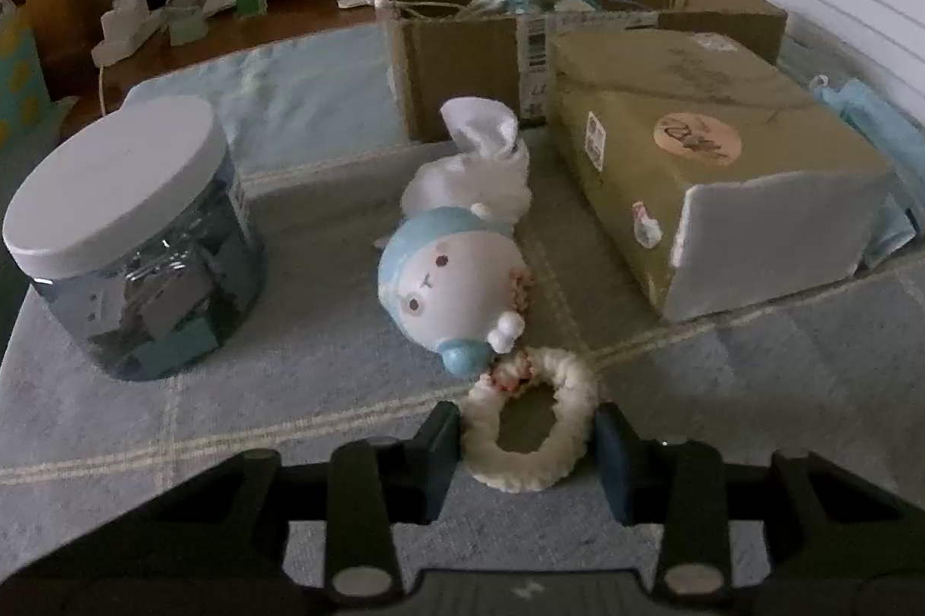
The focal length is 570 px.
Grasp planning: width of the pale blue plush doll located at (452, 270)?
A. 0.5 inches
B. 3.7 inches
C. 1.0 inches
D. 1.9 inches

D

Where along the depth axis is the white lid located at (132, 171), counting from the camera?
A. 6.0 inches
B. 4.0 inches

A

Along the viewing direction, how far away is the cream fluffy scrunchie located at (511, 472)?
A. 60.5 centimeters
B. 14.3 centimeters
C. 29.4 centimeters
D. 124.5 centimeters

B

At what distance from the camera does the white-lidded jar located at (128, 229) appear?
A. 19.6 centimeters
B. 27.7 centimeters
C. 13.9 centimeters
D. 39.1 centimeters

C

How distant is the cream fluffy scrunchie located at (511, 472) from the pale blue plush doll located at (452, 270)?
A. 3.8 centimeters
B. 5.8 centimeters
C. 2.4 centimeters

B

